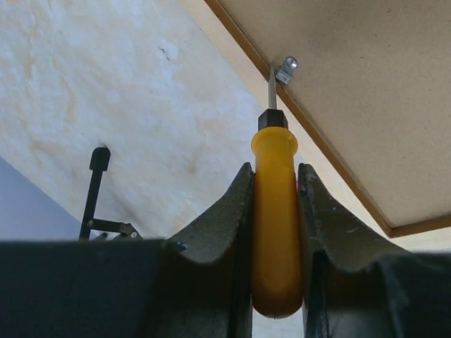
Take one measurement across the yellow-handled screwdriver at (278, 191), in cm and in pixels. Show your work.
True size ≈ 1.3 cm
Endpoints: (254, 191), (296, 191)
Size in pixels = 296 - 254 = 42 px
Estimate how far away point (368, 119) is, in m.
0.206
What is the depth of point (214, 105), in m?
0.263
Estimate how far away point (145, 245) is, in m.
0.041
